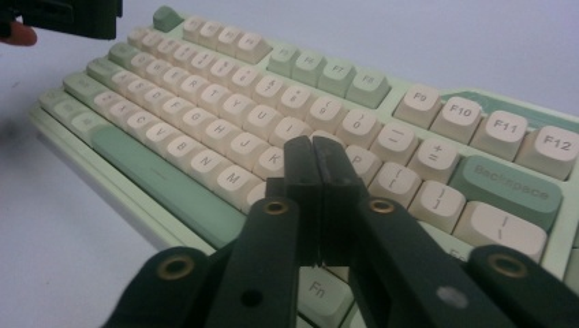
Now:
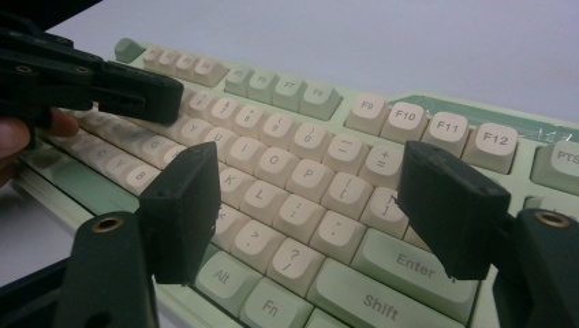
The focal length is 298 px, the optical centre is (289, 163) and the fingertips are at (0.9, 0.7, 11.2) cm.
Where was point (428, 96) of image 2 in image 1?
[481, 93]
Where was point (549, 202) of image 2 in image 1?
out of view
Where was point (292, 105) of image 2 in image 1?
[339, 90]
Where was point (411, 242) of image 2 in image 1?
[461, 238]
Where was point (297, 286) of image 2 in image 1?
[341, 271]
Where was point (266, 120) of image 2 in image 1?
[314, 103]
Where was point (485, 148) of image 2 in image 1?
[545, 151]
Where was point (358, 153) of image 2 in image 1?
[409, 144]
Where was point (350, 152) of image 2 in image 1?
[401, 142]
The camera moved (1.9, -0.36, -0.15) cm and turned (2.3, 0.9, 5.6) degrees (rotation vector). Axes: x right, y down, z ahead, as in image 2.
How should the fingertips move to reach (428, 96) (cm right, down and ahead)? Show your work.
In image 1: (481, 93)
Lens distortion: small
Corrected for the turn = (481, 93) rotated by (-2.3, -0.9, -5.6) degrees = (466, 88)
Shift in x = 466 - 428 = 38 px
Pixels from centre = 466 - 289 = 177 px
Depth = (focal length · move right - pixels from centre · move ahead) / shift = (298 · 1.9 - 177 · (-0.15)) / 38 = (566.2 - (-26.55)) / 38 = 592.75 / 38 = 15.6 cm
Right of the camera = (x - centre x) · depth / focal length = (428 - 289) · 15.6 / 298 = 7.3 cm
Down from the camera = (y - centre y) · depth / focal length = (96 - 163) · 15.6 / 298 = -3.5 cm
Offset = (right, down, depth) - fingertips = (7.3, -3.5, 15.6) - (0.9, 0.7, 11.2) = (6.4, -4.2, 4.4) cm
Would closing now pinch that exact spot? no
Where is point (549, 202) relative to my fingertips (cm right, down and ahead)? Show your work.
In image 1: out of view, so can't triangulate
Depth ≈ 10.6 cm
Right of the camera ≈ 9.4 cm
Down from the camera ≈ 1.4 cm
Offset = (right, down, depth) - fingertips = (9.4, 1.4, 10.6) - (0.9, 0.7, 11.2) = (8.5, 0.7, -0.6) cm
Would closing now pinch that exact spot? no
